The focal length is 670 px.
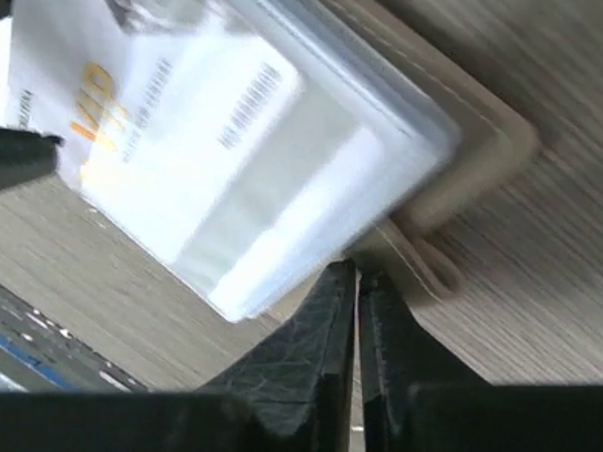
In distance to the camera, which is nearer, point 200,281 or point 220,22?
point 220,22

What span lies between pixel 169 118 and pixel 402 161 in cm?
4.9

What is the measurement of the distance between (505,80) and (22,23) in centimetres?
9.4

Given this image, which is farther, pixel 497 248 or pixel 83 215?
pixel 83 215

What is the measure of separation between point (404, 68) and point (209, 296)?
9.2cm

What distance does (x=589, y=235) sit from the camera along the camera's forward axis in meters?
0.12

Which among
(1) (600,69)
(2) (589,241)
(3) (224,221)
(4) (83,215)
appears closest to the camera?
(1) (600,69)

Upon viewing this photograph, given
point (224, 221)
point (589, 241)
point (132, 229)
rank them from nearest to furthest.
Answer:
point (589, 241) → point (224, 221) → point (132, 229)

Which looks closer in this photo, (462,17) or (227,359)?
(462,17)

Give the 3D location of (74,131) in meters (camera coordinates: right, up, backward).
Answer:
(-0.050, 0.021, -0.152)

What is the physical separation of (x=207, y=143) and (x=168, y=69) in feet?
0.05

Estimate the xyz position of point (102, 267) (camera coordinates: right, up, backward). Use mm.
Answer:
(-65, -13, -227)

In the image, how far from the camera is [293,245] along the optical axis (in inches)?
5.46

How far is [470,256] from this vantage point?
0.448 feet

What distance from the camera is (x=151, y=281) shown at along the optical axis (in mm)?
216

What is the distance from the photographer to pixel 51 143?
0.13m

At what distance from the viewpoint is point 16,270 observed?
26.5cm

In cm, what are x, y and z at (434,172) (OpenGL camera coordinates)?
(2.4, 1.0, -11.7)

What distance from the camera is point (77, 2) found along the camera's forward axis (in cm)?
12.1

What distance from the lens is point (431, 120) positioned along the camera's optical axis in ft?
0.33

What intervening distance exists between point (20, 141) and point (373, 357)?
0.245ft

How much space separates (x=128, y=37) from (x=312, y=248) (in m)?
0.05

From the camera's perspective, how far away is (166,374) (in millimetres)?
273
